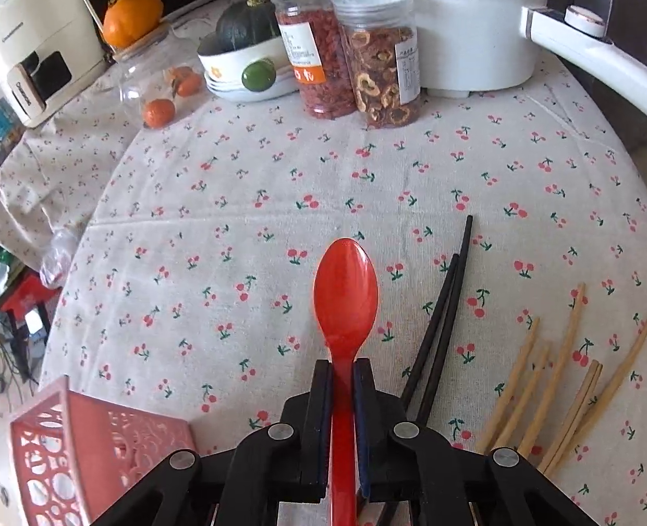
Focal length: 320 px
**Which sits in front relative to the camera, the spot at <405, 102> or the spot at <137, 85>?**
The spot at <405, 102>.

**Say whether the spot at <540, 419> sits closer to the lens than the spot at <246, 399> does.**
Yes.

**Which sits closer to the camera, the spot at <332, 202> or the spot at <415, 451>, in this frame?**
The spot at <415, 451>.

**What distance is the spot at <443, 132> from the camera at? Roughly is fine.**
24 cm.

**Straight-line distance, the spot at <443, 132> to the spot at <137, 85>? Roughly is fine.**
36 cm.

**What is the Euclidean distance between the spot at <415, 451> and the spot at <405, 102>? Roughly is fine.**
25 cm.

